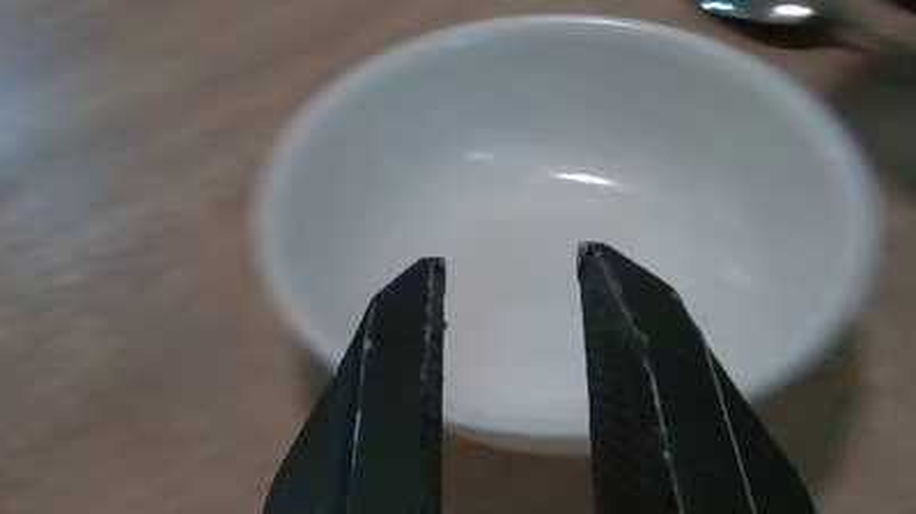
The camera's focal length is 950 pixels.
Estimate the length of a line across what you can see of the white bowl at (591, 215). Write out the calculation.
Actual size ≈ 15.1 cm
Endpoints: (281, 307), (847, 140)
Size in the image = √((847 − 281)² + (307 − 140)²) = 590 px
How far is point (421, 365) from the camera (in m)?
0.084
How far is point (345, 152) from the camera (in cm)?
27.2
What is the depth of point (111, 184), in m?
0.334
